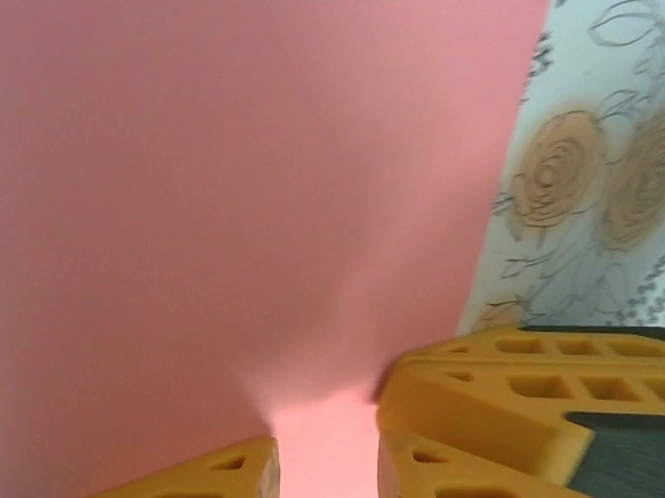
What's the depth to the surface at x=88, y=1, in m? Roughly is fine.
Depth: 0.05 m.

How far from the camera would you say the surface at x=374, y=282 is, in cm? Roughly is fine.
Somewhere near 9 cm.

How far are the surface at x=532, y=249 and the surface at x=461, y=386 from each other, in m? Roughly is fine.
Somewhere around 0.04 m.

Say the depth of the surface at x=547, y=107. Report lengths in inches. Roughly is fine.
It's 4 in away.

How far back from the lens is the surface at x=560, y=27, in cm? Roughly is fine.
Roughly 9 cm.

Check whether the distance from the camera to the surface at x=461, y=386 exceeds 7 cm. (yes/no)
yes

